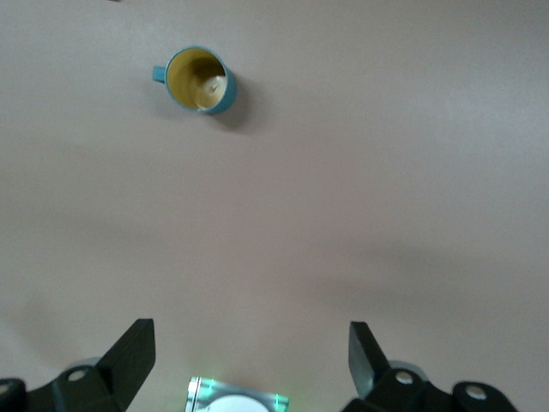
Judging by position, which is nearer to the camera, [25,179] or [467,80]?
[467,80]

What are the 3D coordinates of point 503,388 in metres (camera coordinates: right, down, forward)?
(0.420, 0.334, 0.607)

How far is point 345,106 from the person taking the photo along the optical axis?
1.684 feet

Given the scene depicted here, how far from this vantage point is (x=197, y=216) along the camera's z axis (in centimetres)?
56.3

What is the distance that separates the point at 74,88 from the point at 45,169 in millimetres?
146

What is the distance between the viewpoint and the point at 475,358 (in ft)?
1.959

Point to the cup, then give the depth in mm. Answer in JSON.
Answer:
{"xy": [198, 80], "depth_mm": 510}

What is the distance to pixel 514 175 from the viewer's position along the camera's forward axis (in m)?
0.524

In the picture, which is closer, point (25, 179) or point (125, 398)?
point (125, 398)

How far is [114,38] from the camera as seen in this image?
0.508 m

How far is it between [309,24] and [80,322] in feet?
2.153

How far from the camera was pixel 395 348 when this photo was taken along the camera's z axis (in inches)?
23.63

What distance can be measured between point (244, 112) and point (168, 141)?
133mm

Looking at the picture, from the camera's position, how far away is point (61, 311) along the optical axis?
616mm

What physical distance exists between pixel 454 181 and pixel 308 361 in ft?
1.338

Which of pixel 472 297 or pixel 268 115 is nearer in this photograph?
pixel 268 115

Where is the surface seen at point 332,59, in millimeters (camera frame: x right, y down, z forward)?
(84, -223, 499)

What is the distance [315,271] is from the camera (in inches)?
22.63
